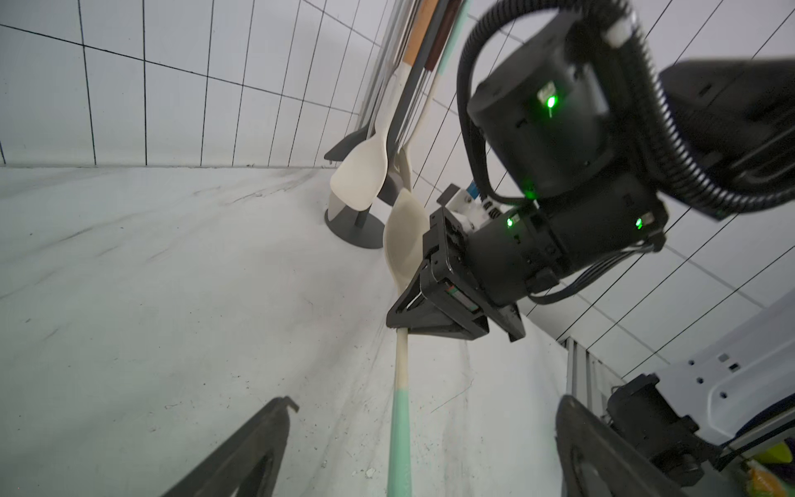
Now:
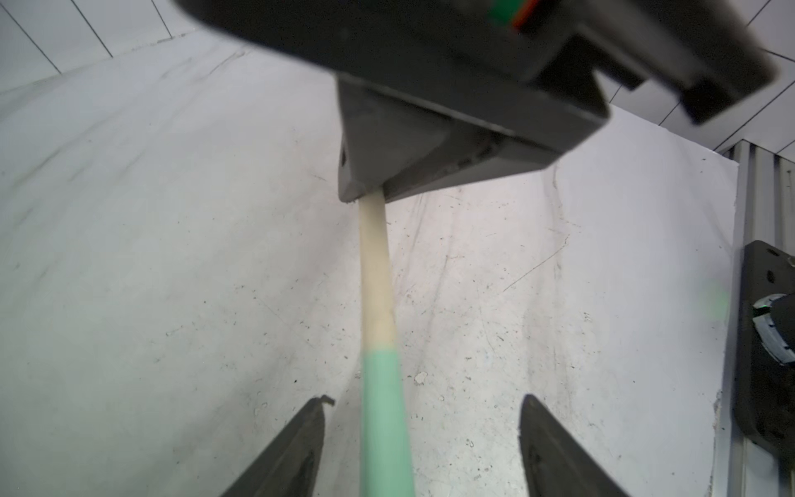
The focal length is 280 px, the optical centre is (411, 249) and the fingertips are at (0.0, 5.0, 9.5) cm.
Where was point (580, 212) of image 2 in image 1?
[480, 364]
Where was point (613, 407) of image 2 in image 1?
out of view
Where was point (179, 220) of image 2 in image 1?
[192, 310]
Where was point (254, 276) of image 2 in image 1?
[249, 369]
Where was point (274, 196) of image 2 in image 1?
[272, 309]
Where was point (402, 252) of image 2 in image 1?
[364, 371]
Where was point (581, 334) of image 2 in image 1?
[479, 452]
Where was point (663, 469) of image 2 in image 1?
out of view
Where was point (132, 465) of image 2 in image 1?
out of view
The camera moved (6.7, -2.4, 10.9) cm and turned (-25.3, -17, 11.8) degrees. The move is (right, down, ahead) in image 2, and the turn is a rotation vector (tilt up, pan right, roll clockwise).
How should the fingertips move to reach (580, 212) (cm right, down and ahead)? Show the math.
Match in image 1: (480, 364)
Lens distortion: small
Corrected for the turn = (480, 364) rotated by (25.3, 17, -11.8) degrees = (582, 214)
Parallax in x = 582 - 580 = 2 px, too small to triangulate
Depth ≈ 28.2 cm
Right of the camera ≈ 17.0 cm
Down from the camera ≈ -3.5 cm
Offset = (right, down, depth) - fingertips = (17.0, -3.5, 28.2) - (0.0, 5.0, 9.5) = (17.0, -8.5, 18.7) cm
Between the fingers? no
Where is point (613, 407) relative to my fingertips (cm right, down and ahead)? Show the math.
Match in image 1: out of view, so can't triangulate
Depth ≈ 19.3 cm
Right of the camera ≈ 14.0 cm
Down from the camera ≈ 10.2 cm
Offset = (right, down, depth) - fingertips = (14.0, 10.2, 19.3) - (0.0, 5.0, 9.5) = (14.0, 5.2, 9.8) cm
Between the fingers? no
